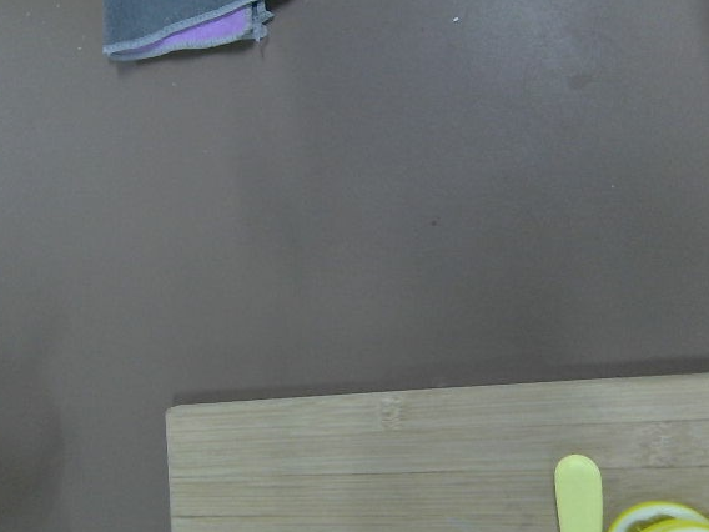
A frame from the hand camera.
which nearer the spot at pixel 96,254 or the spot at pixel 687,417 = the spot at pixel 687,417
farther object (the spot at pixel 211,121 | the spot at pixel 597,397) = the spot at pixel 211,121
camera depth of the spot at pixel 584,84 = 32 centimeters
distance between the spot at pixel 96,254 and the spot at pixel 597,397 = 33 centimeters
range to the spot at pixel 283,201 = 37 centimeters
depth reading for the spot at pixel 187,289 = 38 centimeters
the spot at pixel 211,121 to the spot at pixel 584,84 straight line = 23 centimeters
